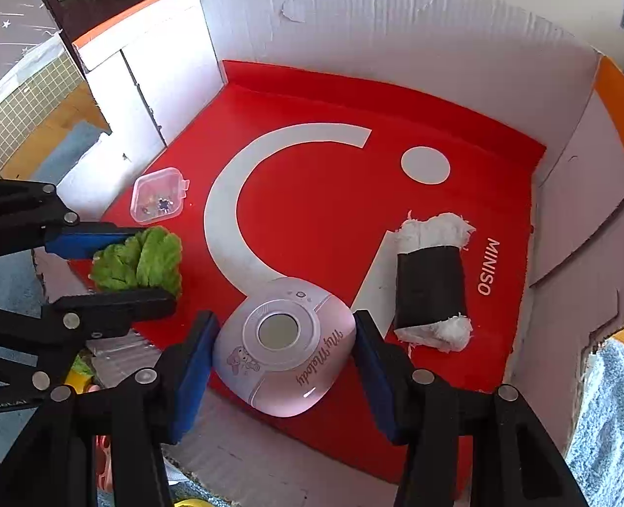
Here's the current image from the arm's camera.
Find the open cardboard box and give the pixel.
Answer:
(382, 25)
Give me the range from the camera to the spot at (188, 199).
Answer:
0.179 m
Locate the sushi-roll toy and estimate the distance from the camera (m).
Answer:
(431, 285), 0.123 m
